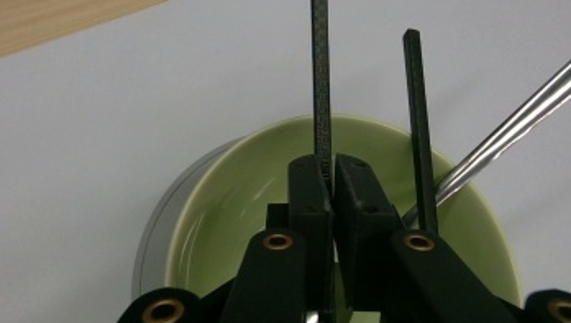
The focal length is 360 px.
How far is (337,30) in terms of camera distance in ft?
0.852

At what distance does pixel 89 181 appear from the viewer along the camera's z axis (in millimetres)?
190

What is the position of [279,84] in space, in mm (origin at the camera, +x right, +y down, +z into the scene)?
(-4, -50, 232)

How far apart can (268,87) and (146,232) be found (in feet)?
0.371

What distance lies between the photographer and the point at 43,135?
197 mm

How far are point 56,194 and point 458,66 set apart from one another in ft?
0.893

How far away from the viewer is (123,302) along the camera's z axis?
167mm

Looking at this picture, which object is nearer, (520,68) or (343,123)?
(343,123)

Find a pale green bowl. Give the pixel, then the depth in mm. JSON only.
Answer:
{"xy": [225, 209], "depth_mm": 142}

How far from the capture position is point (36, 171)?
189mm

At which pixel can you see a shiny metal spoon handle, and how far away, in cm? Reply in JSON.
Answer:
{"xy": [547, 87], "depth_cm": 12.8}

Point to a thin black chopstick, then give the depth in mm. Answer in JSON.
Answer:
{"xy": [320, 71], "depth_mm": 107}

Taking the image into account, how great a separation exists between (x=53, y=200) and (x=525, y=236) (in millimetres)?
265

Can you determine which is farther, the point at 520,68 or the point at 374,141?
the point at 520,68

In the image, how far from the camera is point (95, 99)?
8.30 inches

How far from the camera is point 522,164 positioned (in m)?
0.231

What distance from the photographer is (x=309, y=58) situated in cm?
24.5

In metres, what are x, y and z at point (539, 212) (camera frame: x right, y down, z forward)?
(0.159, 0.032, 0.217)

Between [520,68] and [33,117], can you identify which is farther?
[520,68]

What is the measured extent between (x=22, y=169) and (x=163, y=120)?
75 mm
